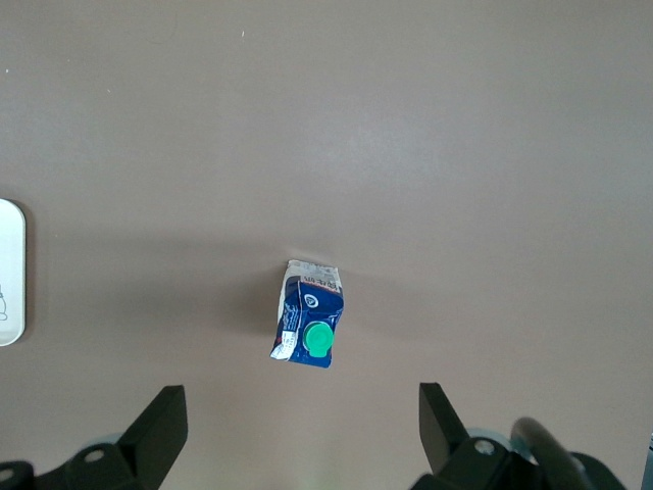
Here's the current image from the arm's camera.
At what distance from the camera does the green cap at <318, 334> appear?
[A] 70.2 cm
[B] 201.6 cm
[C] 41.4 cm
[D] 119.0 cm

[C]

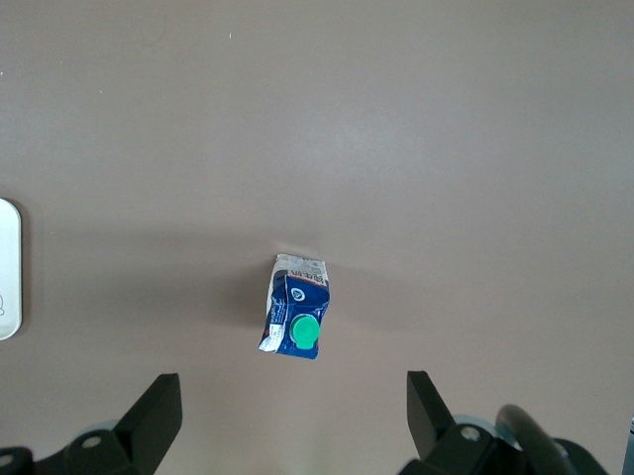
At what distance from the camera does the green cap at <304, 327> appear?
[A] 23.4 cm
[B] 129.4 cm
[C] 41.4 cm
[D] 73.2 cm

[C]

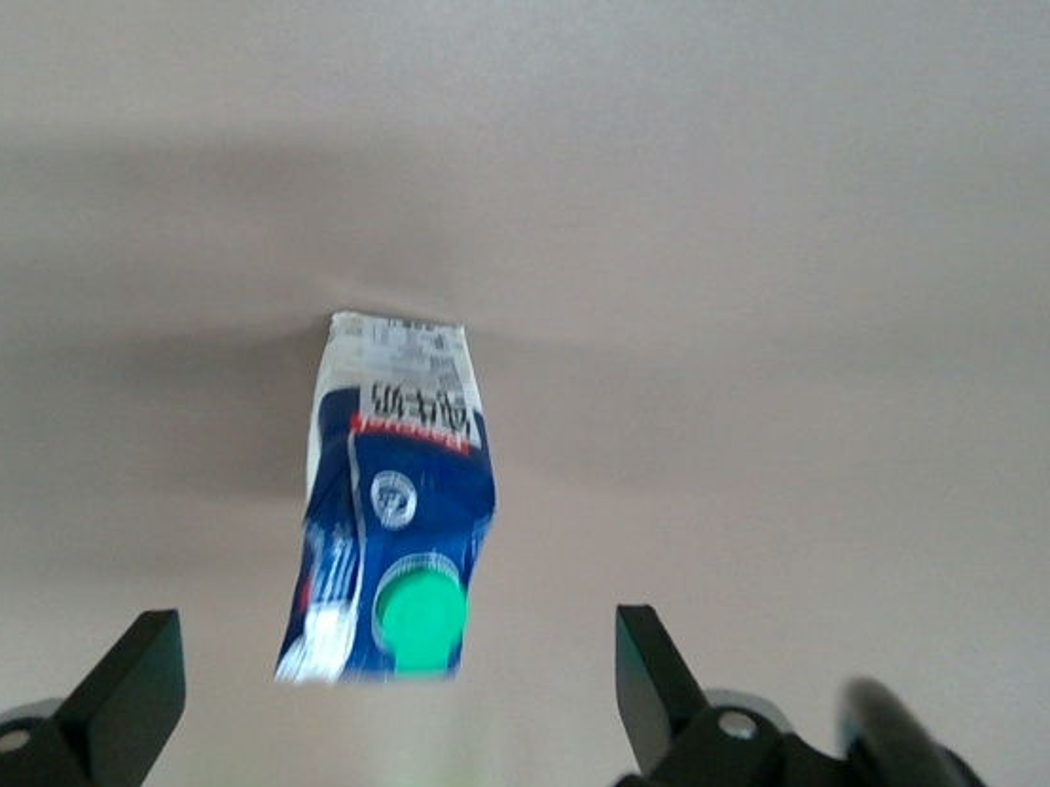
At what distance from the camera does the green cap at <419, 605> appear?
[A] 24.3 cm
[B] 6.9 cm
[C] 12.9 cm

[A]

